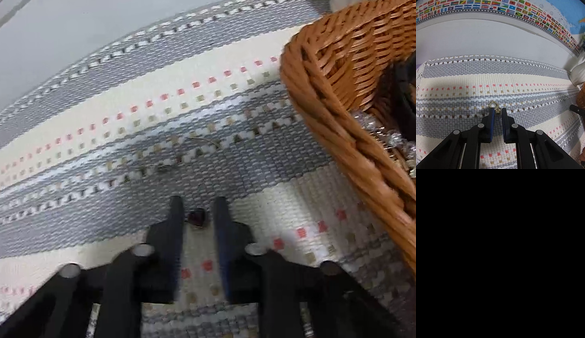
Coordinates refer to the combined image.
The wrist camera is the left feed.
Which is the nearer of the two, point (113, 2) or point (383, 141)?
point (383, 141)

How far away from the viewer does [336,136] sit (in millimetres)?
66

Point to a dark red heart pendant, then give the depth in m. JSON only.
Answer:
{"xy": [197, 217], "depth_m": 0.130}

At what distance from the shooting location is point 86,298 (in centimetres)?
6.6

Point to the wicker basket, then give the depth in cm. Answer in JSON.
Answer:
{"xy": [330, 100], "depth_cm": 6.9}

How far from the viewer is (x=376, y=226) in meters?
0.11

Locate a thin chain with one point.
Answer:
(204, 140)

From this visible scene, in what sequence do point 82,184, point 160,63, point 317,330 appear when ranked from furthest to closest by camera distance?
point 160,63, point 82,184, point 317,330

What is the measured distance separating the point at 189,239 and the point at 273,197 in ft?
0.17

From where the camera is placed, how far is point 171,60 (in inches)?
7.30

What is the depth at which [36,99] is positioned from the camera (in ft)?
0.67

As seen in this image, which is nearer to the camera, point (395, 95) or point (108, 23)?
point (395, 95)

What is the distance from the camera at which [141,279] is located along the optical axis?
0.239 ft

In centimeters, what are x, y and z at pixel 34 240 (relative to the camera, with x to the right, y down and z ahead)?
(-13.7, 6.2, 15.1)

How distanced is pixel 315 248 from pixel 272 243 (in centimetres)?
2.3

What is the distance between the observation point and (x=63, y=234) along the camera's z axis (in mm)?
148

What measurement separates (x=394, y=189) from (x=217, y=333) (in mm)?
104

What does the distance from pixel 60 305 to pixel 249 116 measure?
0.14 metres

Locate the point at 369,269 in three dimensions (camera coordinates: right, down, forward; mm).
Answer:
(85, 55, 99)

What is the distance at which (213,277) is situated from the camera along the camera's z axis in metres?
0.12
